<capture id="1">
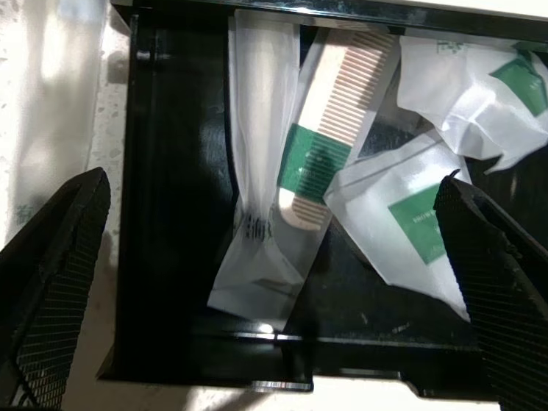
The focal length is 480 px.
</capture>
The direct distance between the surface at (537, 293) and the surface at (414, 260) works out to 10.6 centimetres.
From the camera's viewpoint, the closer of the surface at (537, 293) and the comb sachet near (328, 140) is the surface at (537, 293).
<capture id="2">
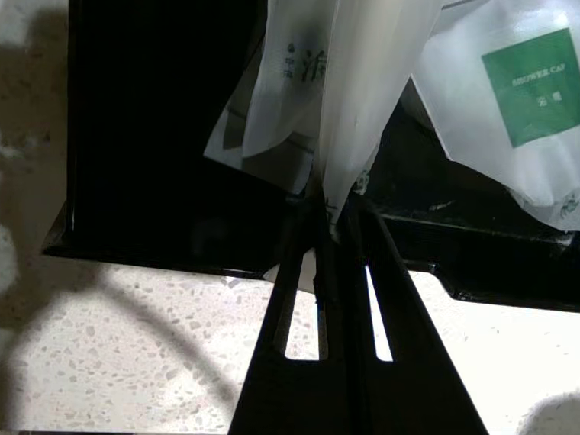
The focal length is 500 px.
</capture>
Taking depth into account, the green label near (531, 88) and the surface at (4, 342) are 22.3 centimetres apart.
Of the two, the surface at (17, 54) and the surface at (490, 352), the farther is the surface at (490, 352).
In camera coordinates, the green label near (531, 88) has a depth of 14.6 centimetres.
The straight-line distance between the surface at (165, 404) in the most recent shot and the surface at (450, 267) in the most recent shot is 15.4 centimetres.
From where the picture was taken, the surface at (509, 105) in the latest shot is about 14.7 centimetres away.
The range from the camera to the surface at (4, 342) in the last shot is 20.9 centimetres.
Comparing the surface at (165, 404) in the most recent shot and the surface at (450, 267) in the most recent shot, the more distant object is the surface at (165, 404) in the most recent shot.
